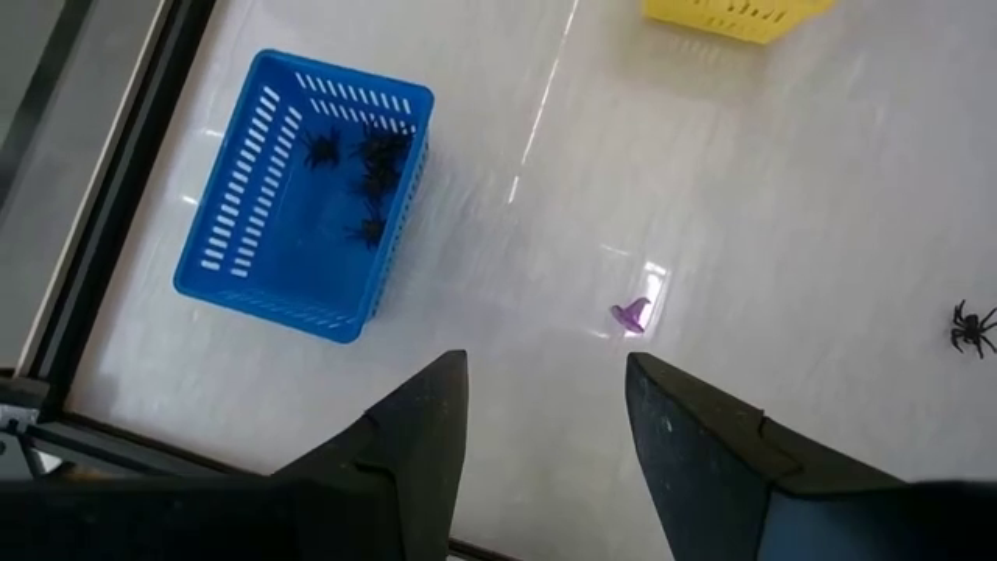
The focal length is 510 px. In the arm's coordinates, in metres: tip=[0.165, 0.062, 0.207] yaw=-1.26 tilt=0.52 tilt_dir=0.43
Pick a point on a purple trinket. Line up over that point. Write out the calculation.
Purple trinket: pixel (630, 317)
Spot straight below the gripper: (545, 370)
Error right in the picture ≈ 0.055 m
Error up in the picture ≈ 0.033 m
Picture right, in the arm's axes = (cos(yaw), sin(yaw)) = (cos(-1.26), sin(-1.26)) = (0.306, -0.952)
Picture up, in the arm's axes = (-sin(yaw), cos(yaw)) = (0.952, 0.306)
Move = error right × picture right + error up × picture up = 0.055 × (0.306, -0.952) + 0.033 × (0.952, 0.306) = (0.048, -0.042) m
Goal = tip + move = (0.165, 0.062) + (0.048, -0.042) = (0.213, 0.020) m
Length of the move = √(0.048² + (-0.042)²) = 0.064 m
Lined up already (within 0.02 m)? 0.064 ≥ 0.02, so no
